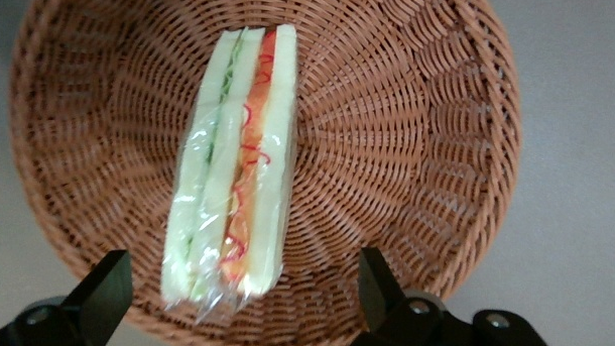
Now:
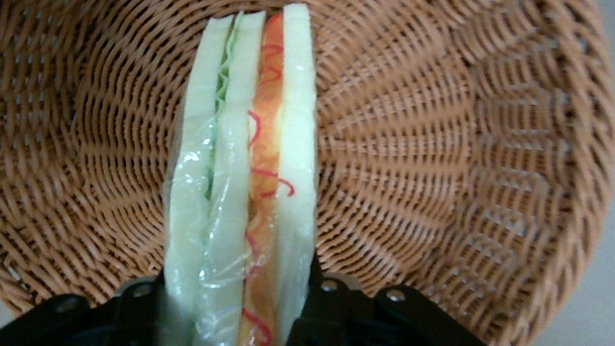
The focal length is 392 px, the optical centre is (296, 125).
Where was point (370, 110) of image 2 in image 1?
[348, 109]
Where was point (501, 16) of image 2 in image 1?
[447, 46]
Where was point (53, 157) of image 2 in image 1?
[92, 130]
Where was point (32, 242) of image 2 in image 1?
[73, 196]
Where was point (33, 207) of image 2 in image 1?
[75, 168]
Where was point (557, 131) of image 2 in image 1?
[481, 133]
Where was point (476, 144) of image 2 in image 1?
[428, 141]
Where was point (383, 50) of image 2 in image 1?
[361, 64]
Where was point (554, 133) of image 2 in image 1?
[479, 135]
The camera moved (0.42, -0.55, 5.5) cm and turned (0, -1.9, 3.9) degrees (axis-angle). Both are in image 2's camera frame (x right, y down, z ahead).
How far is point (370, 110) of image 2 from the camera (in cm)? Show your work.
Same point in image 1: (348, 109)
Lens distortion: small
With the camera's turn undone = (348, 109) rotated by (0, 1.9, -3.9) degrees = (360, 105)
Disparity in x = 360 - 370 = -10 px
Pixels from centre = 360 - 296 = 64 px
Depth = (focal length * move right - pixels from centre * move ahead) / disparity = (392 * 0.42 - 64 * 5.5) / (-10) = (164.64 - 352) / (-10) = -187.36 / (-10) = 18.7 cm
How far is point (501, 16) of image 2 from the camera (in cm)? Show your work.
Same point in image 1: (447, 46)
Lens distortion: small
With the camera's turn undone = (447, 46) rotated by (0, 1.9, -3.9) degrees = (456, 34)
Disparity in x = 456 - 501 = -45 px
Pixels from centre = 456 - 296 = 160 px
Depth = (focal length * move right - pixels from centre * move ahead) / disparity = (392 * 0.42 - 160 * 5.5) / (-45) = (164.64 - 880) / (-45) = -715.36 / (-45) = 15.9 cm
